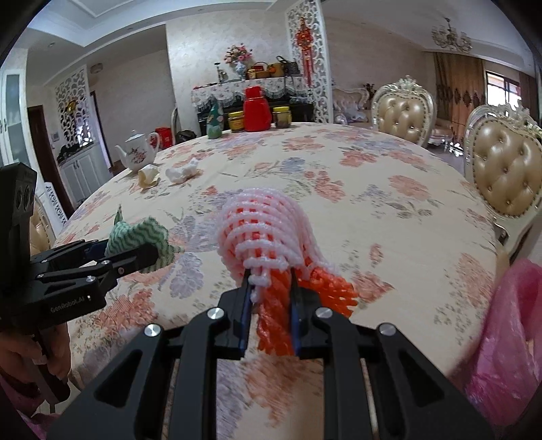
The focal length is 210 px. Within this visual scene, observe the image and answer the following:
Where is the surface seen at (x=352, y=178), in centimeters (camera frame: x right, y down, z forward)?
(17.2, -9.3, 41.1)

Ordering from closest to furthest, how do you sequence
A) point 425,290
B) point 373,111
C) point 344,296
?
point 344,296, point 425,290, point 373,111

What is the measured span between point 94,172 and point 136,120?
53.35 inches

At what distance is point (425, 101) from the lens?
833 mm

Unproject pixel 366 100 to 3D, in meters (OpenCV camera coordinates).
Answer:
(1.709, -2.192, 2.971)

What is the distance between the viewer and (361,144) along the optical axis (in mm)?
650

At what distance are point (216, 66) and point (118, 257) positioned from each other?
3146 millimetres

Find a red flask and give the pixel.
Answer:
[256,110]

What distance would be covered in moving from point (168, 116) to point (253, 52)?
1926 millimetres

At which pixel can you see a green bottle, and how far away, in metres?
(214,124), 0.936 metres

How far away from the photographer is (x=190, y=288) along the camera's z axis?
215 millimetres

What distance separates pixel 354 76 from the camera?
9.560 ft

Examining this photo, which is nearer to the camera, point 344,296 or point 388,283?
point 344,296

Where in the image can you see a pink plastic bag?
(508,325)

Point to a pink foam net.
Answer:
(260, 234)

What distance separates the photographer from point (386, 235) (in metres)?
0.25

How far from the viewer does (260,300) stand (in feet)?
0.30

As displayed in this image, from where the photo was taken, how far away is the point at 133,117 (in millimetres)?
2967

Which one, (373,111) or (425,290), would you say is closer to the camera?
(425,290)

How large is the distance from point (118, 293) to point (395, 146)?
0.85 metres

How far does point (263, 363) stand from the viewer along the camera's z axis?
0.461 ft
